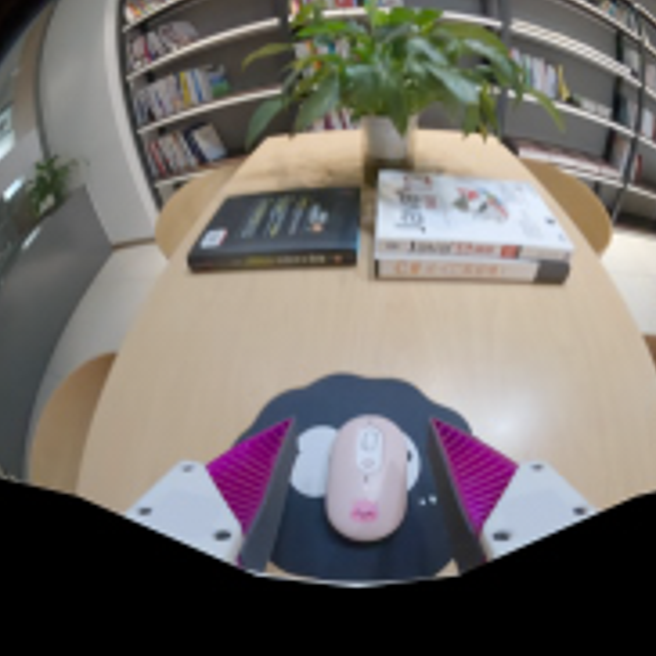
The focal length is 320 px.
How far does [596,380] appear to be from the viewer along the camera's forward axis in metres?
0.24

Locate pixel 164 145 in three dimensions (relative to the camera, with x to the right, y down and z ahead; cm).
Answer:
(-116.4, -119.8, 166.8)

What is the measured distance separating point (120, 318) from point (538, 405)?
6.519ft

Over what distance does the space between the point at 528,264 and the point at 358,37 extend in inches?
17.25

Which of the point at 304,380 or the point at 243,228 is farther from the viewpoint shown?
the point at 243,228

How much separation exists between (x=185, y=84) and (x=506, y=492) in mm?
2146

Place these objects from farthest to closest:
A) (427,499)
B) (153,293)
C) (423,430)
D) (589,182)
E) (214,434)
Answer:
(589,182)
(153,293)
(214,434)
(423,430)
(427,499)

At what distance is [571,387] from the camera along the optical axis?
24.9 cm

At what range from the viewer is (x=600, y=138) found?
126.9 centimetres

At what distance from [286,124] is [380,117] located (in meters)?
1.61

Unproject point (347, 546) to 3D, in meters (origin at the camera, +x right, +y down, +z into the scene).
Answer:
(0.011, 0.170, 0.201)

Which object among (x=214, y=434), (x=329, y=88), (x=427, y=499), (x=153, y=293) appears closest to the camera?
(x=427, y=499)

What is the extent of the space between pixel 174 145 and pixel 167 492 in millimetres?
2245

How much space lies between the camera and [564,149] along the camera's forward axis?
139.7 centimetres

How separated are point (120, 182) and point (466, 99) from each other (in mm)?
2268

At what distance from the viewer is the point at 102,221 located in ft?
6.37

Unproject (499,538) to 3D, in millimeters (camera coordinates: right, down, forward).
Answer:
(43, 58, 60)

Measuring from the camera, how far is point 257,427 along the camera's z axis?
0.905 feet

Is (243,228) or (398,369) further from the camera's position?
(243,228)

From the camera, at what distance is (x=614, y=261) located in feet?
4.39

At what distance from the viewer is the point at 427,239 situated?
0.34 metres

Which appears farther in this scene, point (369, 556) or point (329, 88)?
point (329, 88)

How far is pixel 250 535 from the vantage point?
0.08m
